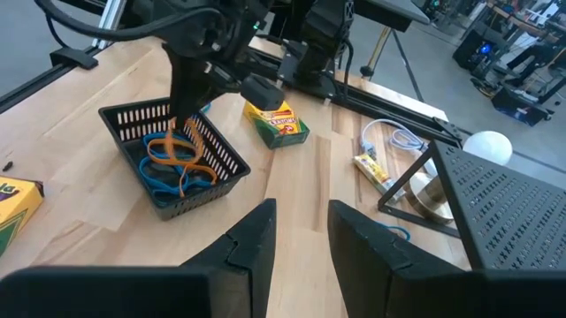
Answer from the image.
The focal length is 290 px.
> Checking alignment with the yellow Crayola crayon box at (x=281, y=129): does the arm go left or right? Use a full sentence.
From the hand's current position, the yellow Crayola crayon box at (x=281, y=129) is to the left.
> the depth at the yellow Crayola crayon box at (x=281, y=129)? Use a full sentence.
The yellow Crayola crayon box at (x=281, y=129) lies at roughly 45.2cm from the camera.
